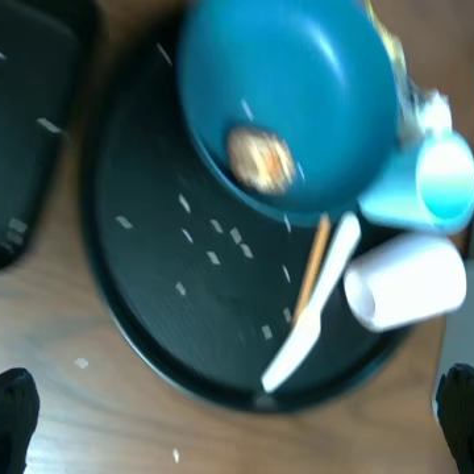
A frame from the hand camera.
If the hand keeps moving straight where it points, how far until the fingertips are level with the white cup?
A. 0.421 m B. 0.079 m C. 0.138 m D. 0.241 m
D.
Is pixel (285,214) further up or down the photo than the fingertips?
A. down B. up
B.
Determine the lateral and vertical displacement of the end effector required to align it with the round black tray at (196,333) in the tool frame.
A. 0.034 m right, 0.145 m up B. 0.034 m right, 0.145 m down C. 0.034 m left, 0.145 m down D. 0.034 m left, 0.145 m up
C.
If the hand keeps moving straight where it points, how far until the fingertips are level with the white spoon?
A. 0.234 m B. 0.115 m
A.
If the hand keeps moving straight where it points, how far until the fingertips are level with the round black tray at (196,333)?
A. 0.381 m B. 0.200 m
B.
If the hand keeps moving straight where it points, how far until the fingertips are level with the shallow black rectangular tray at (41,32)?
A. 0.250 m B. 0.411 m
A.
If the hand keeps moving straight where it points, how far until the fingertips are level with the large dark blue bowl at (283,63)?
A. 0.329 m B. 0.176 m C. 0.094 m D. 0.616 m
A.
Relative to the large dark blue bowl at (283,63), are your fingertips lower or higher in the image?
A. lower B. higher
A.
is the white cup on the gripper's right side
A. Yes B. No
A.
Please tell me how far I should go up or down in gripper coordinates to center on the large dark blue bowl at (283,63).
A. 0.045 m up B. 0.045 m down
A.
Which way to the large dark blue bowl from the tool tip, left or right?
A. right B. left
A.
